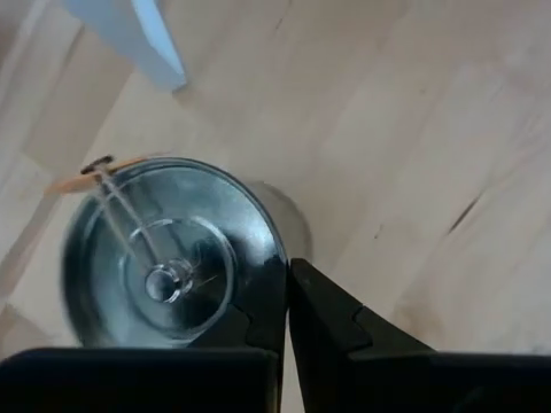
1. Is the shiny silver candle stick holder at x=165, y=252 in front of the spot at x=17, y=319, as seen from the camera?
yes
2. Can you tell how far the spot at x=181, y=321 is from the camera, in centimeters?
13 cm
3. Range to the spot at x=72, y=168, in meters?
0.26 m
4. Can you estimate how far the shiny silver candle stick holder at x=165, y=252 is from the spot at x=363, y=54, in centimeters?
19 cm
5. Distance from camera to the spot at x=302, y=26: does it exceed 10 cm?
yes
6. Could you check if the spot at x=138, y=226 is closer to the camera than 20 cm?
yes
